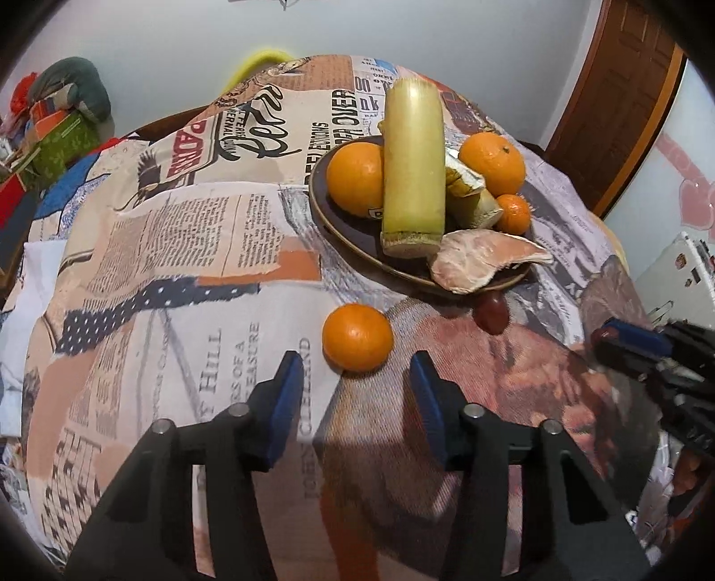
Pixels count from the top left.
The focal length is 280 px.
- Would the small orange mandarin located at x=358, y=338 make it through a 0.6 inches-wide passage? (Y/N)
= N
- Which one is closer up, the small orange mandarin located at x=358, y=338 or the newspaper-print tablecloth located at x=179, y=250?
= small orange mandarin
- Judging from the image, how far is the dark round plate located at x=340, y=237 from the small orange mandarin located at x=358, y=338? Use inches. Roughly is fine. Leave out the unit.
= 3
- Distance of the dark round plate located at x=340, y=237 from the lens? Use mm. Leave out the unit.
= 167
